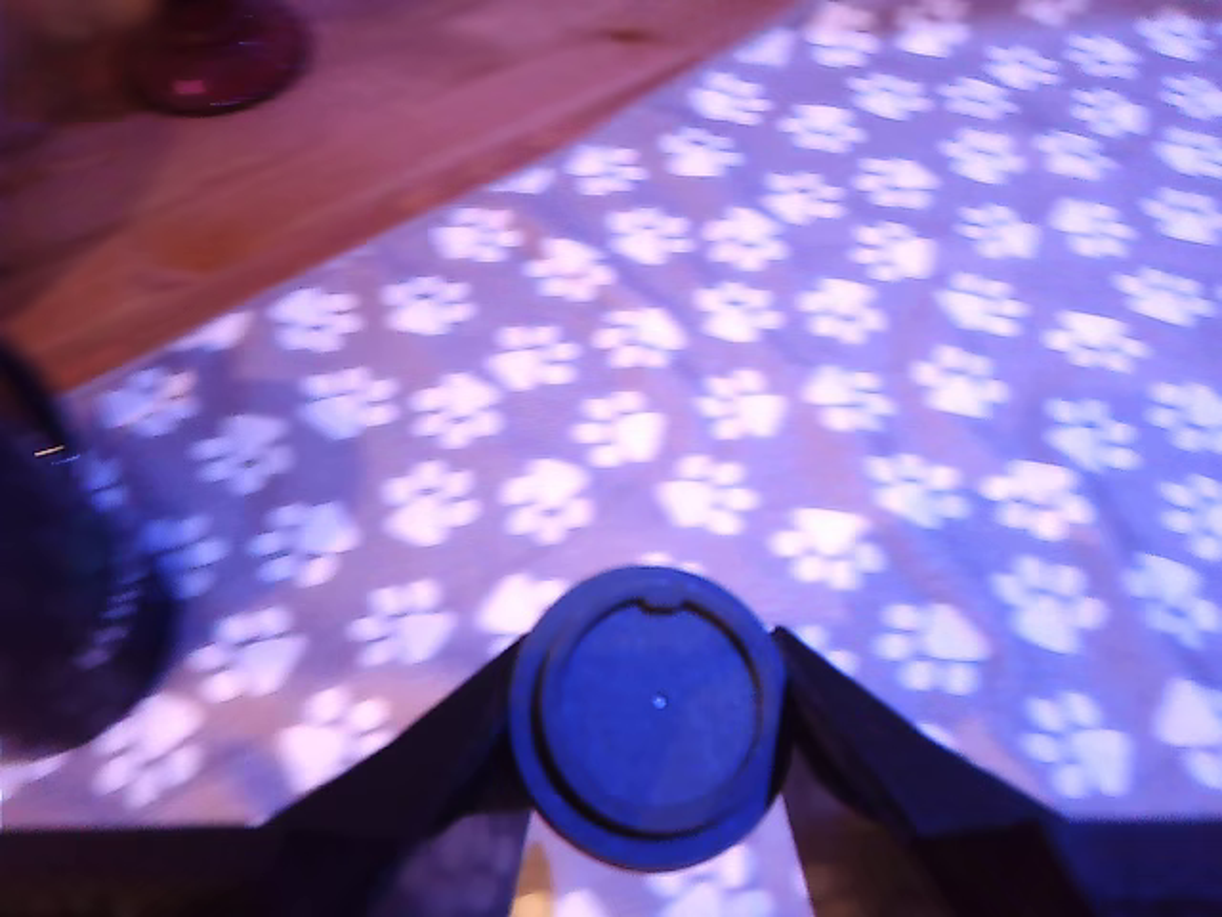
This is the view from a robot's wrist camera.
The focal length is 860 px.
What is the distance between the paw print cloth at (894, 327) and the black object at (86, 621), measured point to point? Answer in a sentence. As the crow flies, the paw print cloth at (894, 327) to the black object at (86, 621) is 29.3 centimetres.
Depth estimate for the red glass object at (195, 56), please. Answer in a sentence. As far as I can tell, the red glass object at (195, 56) is 40.7 centimetres from the camera.
